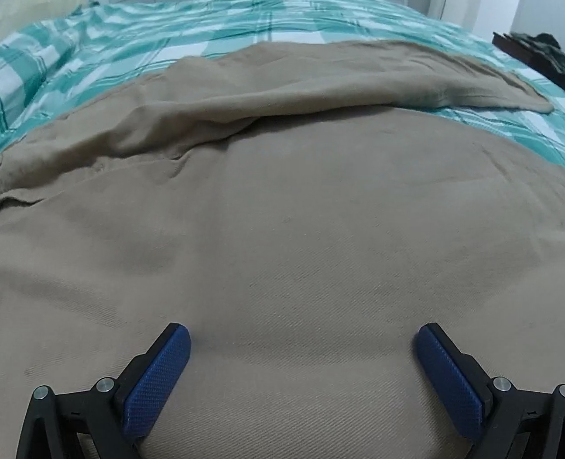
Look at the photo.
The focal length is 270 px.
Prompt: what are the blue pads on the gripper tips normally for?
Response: gripping objects without slipping

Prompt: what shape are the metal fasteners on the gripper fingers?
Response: round

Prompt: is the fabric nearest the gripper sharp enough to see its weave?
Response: Yes, the fine diagonal weave is visible between the fingers.

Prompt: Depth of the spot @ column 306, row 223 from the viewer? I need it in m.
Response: 0.127 m

